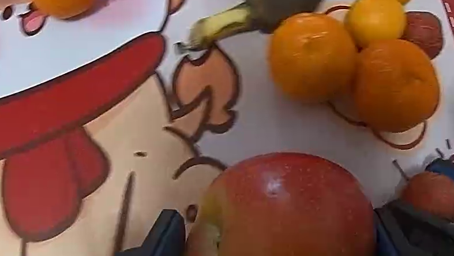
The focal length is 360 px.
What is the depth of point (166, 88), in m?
0.163
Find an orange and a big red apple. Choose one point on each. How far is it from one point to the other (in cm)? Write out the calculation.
Orange: pixel (311, 51), depth: about 14.7 cm
Big red apple: pixel (279, 249), depth: about 9.0 cm
Difference across the image: about 6.6 cm
Depth difference = 14.7 - 9.0 = 5.7 cm
Distance = sqrt(difference across the image^2 + depth difference^2) = sqrt(6.6^2 + 5.7^2) = 8.7 cm
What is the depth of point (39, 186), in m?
0.134
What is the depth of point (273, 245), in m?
0.091
